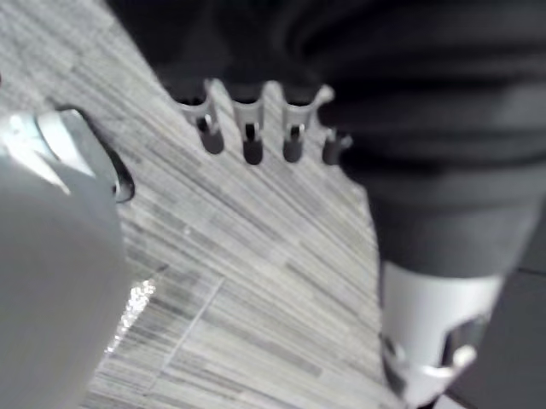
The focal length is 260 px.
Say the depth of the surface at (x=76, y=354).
Depth: 16.7 centimetres.
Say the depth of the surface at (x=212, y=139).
Depth: 16.4 centimetres.
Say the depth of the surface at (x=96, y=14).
Depth: 49.7 centimetres.
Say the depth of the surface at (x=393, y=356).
Depth: 8.3 centimetres.
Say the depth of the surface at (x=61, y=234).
Depth: 18.9 centimetres.
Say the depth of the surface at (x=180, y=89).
Depth: 11.0 centimetres.
